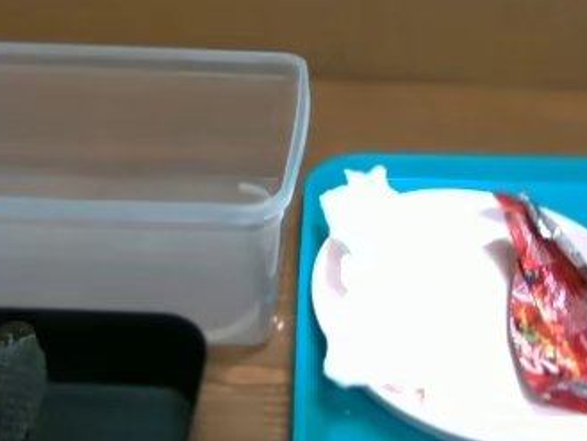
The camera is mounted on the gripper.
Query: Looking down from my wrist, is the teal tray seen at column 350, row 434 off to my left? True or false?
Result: False.
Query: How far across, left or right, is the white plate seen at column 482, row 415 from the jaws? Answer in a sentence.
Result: For the fingers to line up with the white plate seen at column 482, row 415, the hand should shift 7 centimetres to the right.
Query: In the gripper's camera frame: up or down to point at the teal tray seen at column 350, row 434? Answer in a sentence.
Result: To line up on the teal tray seen at column 350, row 434, the camera view shows the gripper should go down.
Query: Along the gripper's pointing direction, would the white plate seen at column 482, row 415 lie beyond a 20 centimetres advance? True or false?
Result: False.
